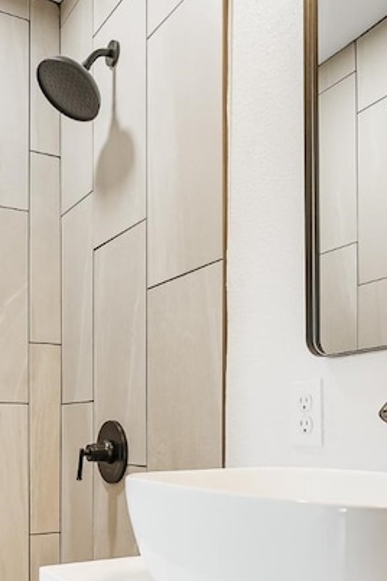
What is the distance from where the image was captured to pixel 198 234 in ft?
5.09

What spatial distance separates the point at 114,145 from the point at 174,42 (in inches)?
13.3

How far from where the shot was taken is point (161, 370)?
5.34 ft

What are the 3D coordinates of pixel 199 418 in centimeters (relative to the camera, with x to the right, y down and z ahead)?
(1, 29, 147)

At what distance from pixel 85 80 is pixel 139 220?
420 mm

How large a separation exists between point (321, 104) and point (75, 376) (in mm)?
1140

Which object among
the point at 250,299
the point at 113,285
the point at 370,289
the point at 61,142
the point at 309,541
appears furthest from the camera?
the point at 61,142

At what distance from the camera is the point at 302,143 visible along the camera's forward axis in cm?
131

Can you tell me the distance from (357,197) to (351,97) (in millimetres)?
162

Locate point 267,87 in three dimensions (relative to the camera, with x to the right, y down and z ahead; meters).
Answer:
(0.13, -0.37, 1.41)

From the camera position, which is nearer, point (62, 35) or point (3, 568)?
point (3, 568)

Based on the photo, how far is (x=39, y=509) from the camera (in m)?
2.02

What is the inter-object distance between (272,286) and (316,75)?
0.36m

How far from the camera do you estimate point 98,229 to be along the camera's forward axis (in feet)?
6.56

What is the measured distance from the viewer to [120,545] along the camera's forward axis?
1711 millimetres

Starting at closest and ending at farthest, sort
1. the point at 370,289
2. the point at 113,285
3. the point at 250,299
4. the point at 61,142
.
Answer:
the point at 370,289
the point at 250,299
the point at 113,285
the point at 61,142

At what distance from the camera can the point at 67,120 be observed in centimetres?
230

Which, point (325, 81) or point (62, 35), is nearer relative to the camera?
point (325, 81)

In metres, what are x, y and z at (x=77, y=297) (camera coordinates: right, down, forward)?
(-0.37, 0.03, 2.11)

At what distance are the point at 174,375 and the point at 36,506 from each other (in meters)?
0.80

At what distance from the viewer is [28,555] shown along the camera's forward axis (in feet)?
6.49

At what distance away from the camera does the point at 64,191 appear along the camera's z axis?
226cm

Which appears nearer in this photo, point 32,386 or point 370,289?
point 370,289
